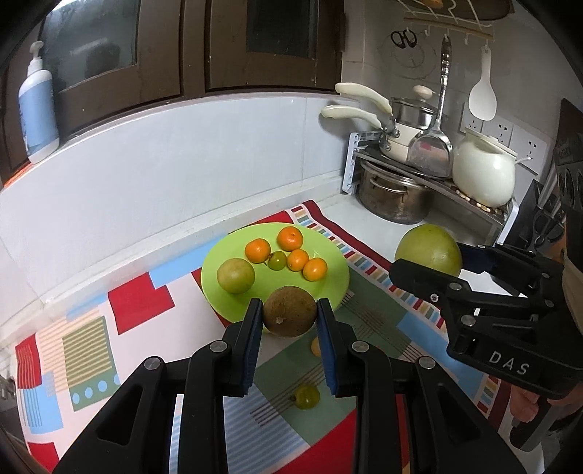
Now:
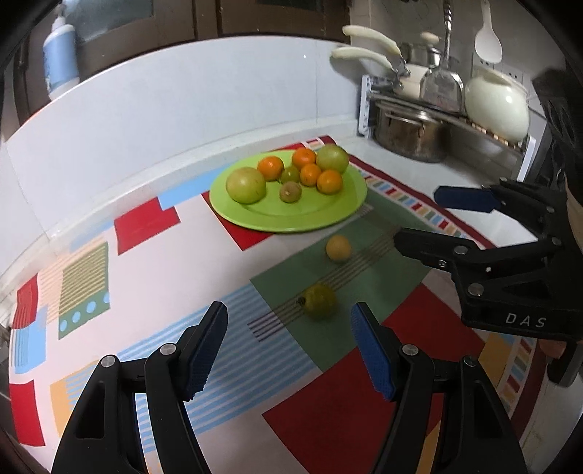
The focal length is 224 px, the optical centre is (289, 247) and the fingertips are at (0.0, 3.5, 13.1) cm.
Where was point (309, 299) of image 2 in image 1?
[299, 398]
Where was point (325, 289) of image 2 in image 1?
[311, 387]
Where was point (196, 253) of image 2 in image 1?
[195, 343]
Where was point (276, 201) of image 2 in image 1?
[264, 288]
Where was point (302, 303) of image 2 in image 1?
[293, 400]
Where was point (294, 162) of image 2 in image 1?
[280, 242]
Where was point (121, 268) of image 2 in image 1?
[124, 349]
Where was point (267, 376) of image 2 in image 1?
[268, 452]
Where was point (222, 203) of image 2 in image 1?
[213, 292]
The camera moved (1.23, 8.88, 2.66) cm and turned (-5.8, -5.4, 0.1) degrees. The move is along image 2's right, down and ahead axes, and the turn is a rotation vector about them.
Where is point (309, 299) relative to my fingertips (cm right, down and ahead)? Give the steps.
Same point in image 1: (299, 398)
Lens distortion: too large to triangulate
Depth by eye ≈ 16.9 cm
Right of the camera = (x − centre x) × depth / focal length = (309 − 289) × 16.9 / 224 = 1.5 cm
Down from the camera = (y − centre y) × depth / focal length = (299 − 247) × 16.9 / 224 = 3.9 cm
Offset = (right, down, depth) − fingertips = (1.5, 3.9, 16.9) − (0.0, 3.5, 13.1) = (1.5, 0.4, 3.8) cm
Is that point where the fingertips would close? no
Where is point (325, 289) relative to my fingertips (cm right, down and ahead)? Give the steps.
Same point in image 1: (311, 387)
Lens distortion: too large to triangulate
Depth by eye ≈ 17.6 cm
Right of the camera ≈ 3.0 cm
Down from the camera ≈ 3.3 cm
Offset = (right, down, depth) − fingertips = (3.0, 3.3, 17.6) − (0.0, 3.5, 13.1) = (3.0, -0.2, 4.5) cm
Is that point where the fingertips would close? no
